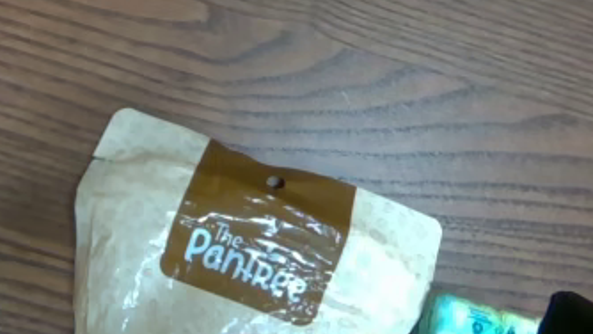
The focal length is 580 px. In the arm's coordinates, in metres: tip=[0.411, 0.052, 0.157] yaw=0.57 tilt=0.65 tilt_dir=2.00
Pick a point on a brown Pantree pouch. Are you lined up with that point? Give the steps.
Brown Pantree pouch: pixel (240, 272)
Spot straight below the gripper: (221, 261)
Offset right in the image ≈ 0.008 m
Offset up in the image ≈ -0.005 m
Image right, in the arm's axes = (cos(yaw), sin(yaw)) = (cos(0.57), sin(0.57)) = (0.842, 0.540)
Image up, in the arm's axes = (-sin(yaw), cos(yaw)) = (-0.540, 0.842)
Move = offset right * image right + offset up * image up = 0.008 * (0.842, 0.540) + (-0.005) * (-0.540, 0.842) = (0.009, 0.000) m
New position = tip + move = (0.411, 0.052) + (0.009, 0.000) = (0.420, 0.052) m
Distance to move = sqrt(0.009^2 + 0.000^2) = 0.009 m
Lined up (within 0.02 m)? 0.009 < 0.02, so yes
